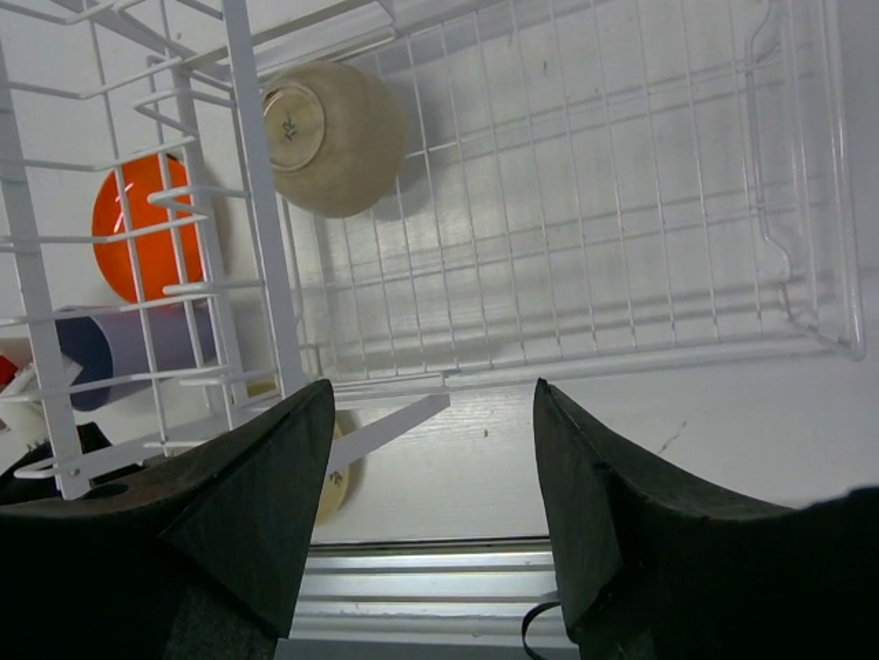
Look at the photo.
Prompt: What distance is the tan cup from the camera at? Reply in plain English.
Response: Roughly 36.0 cm from the viewpoint.

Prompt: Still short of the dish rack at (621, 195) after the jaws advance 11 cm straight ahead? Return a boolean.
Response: true

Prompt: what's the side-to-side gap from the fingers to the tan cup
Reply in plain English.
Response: 7.4 cm left, approximately.

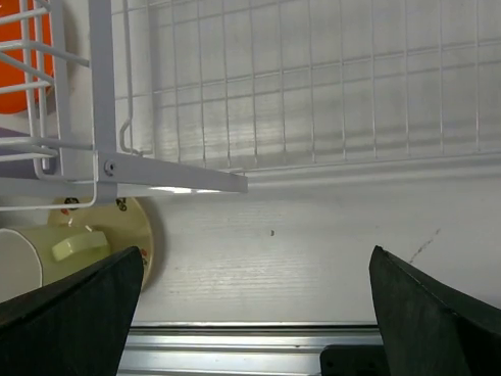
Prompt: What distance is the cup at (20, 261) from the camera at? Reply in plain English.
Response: Roughly 39.5 cm from the viewpoint.

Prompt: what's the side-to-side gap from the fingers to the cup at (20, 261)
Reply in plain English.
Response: 24.1 cm left, approximately.

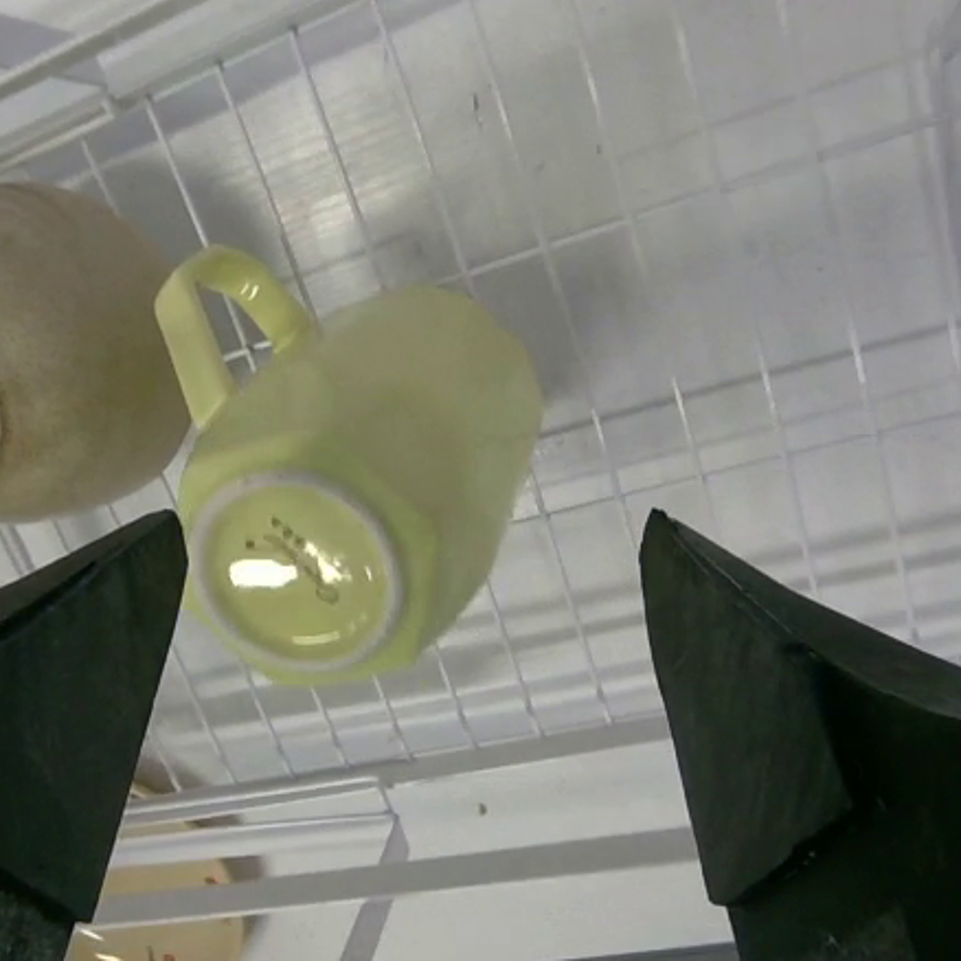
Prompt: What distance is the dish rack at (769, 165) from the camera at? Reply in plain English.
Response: Roughly 28.0 cm from the viewpoint.

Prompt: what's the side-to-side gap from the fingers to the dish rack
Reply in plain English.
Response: 11.2 cm right, approximately.

